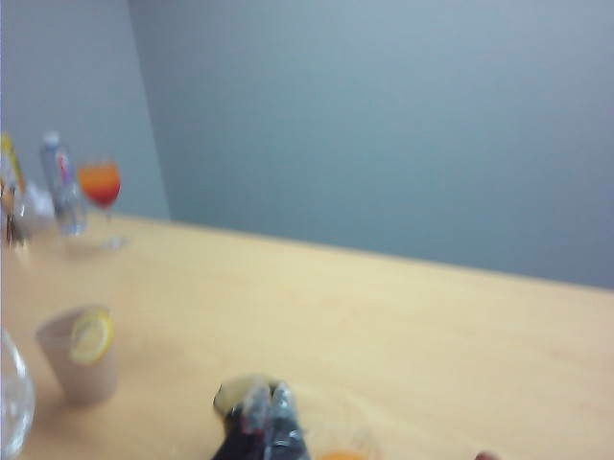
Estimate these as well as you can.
fingertips → the lemon slice (cm) = 41.5
